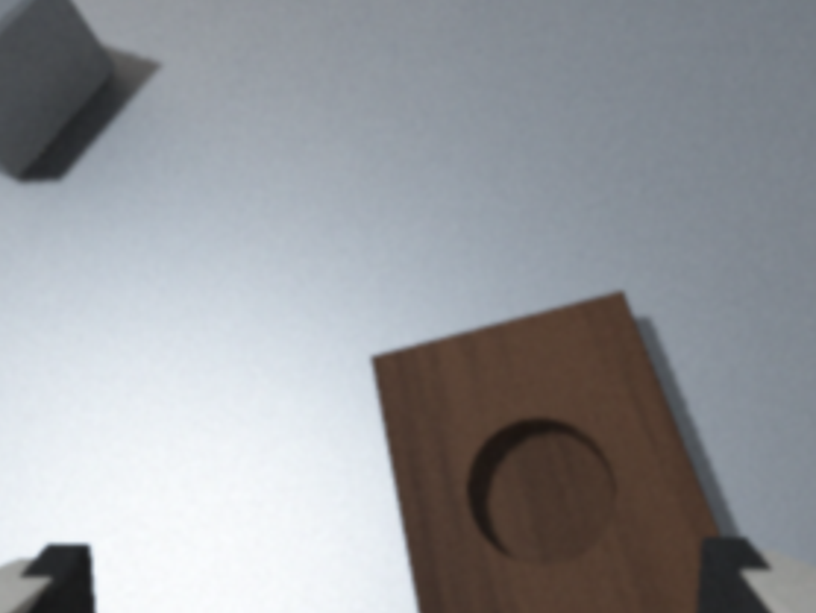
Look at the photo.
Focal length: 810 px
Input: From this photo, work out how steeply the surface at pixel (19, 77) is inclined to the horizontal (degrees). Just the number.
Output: 90
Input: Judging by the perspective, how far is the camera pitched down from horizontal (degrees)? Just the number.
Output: 60
